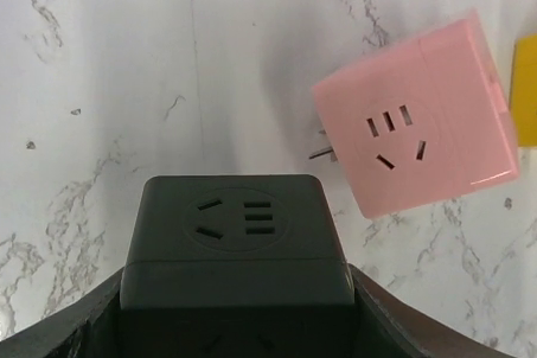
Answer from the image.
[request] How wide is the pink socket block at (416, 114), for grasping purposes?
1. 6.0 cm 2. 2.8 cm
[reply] 1
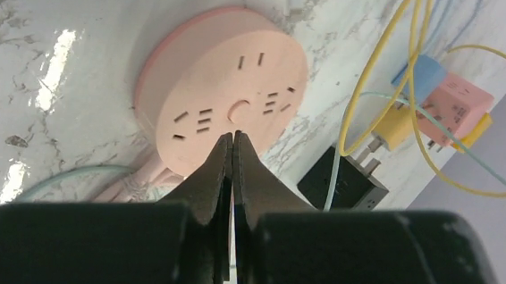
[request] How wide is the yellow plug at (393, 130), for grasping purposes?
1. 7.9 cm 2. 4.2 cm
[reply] 2
